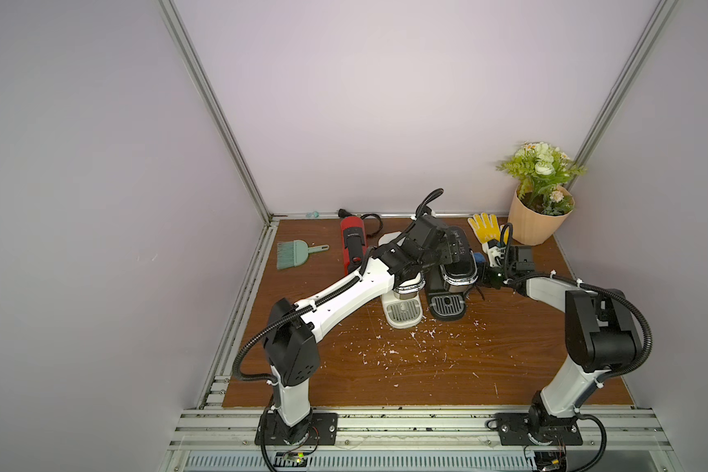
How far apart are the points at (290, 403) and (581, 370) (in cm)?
54.1
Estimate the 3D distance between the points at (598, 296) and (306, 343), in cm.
51.7
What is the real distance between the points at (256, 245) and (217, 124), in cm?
48.0
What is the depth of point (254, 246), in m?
1.199
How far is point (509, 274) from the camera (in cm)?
77.6
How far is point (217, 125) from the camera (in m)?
0.927
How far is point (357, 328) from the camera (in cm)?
92.6
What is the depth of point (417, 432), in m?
0.751
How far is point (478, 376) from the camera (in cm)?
83.2
